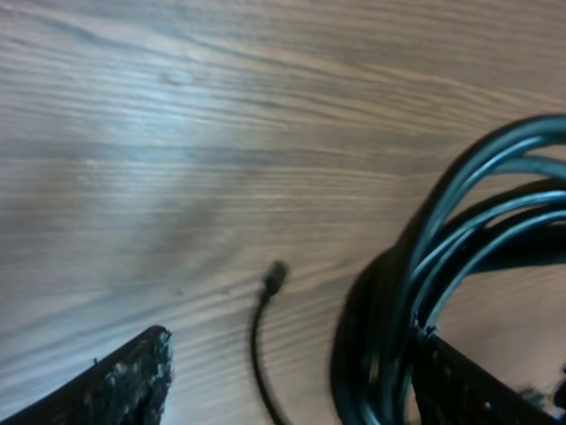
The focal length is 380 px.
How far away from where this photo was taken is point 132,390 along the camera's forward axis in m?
0.075

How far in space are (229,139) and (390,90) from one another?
0.152 m

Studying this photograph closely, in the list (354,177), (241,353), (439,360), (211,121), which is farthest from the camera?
(354,177)

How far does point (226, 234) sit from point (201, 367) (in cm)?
10.0

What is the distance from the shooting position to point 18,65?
0.212m

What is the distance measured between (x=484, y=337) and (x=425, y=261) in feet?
1.351

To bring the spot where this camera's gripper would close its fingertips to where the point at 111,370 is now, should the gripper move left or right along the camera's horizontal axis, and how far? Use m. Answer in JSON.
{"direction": "left", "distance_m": 0.034}

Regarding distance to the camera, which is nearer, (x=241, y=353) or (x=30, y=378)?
(x=30, y=378)

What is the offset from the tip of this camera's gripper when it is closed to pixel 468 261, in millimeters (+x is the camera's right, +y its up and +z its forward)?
(45, 21, 1)

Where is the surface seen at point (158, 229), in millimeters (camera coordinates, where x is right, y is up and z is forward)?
(-82, -11, 256)

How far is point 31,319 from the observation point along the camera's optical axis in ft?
0.754

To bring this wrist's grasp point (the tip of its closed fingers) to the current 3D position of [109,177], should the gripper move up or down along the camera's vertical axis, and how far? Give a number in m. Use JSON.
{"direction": "up", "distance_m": 0.055}

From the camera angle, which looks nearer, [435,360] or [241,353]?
[435,360]

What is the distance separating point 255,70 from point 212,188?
0.088m

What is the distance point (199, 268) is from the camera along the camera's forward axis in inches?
10.68

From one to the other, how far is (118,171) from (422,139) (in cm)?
25.9

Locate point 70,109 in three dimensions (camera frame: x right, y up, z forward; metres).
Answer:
(-0.123, 0.060, 0.225)

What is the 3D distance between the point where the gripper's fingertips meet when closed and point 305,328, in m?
0.232

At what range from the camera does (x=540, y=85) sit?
0.420 metres

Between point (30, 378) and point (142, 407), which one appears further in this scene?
point (30, 378)

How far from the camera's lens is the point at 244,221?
28.2 centimetres

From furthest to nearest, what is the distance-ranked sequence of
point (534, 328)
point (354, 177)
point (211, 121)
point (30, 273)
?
point (534, 328)
point (354, 177)
point (211, 121)
point (30, 273)

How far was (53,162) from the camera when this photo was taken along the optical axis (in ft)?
0.738

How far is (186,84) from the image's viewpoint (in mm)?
252

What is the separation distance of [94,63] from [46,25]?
0.094ft

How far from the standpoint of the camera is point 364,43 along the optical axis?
1.012 ft

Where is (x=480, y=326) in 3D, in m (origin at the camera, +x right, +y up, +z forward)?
(0.224, -0.129, 0.424)
